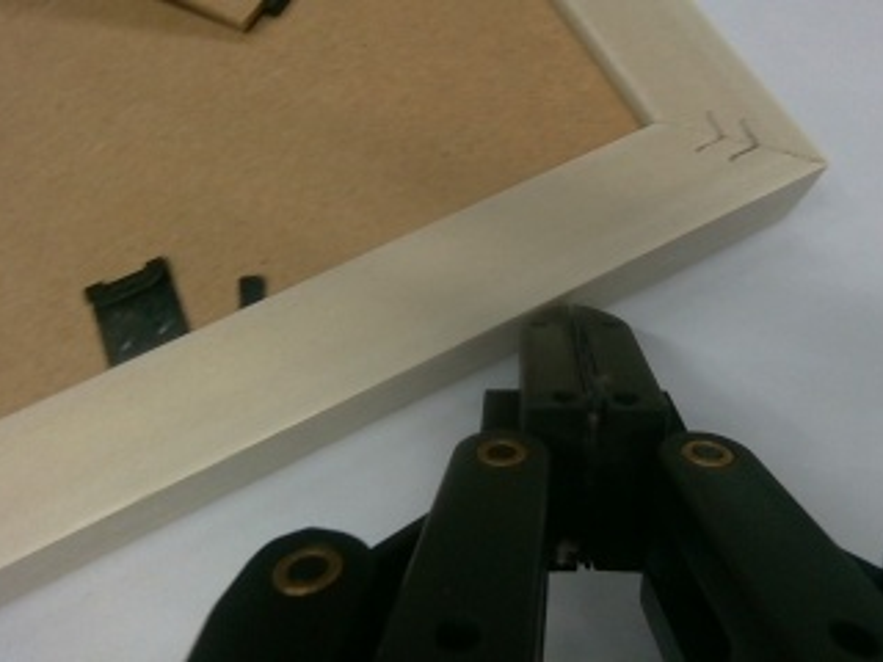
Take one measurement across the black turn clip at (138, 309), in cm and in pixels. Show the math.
Real span ~ 1.4 cm
Opposite edges: (98, 327), (174, 295)
Apparent span = sqrt((174 - 98)**2 + (327 - 295)**2) = 82 px
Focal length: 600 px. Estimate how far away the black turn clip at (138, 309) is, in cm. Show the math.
Depth = focal length * real span / apparent span = 600 * 1.4 / 82 = 10.2 cm
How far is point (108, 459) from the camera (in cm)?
9.2
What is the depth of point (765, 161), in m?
0.107
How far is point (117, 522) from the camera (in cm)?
9.1
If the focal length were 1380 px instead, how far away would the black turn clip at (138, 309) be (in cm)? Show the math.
Depth = focal length * real span / apparent span = 1380 * 1.4 / 82 = 23.6 cm
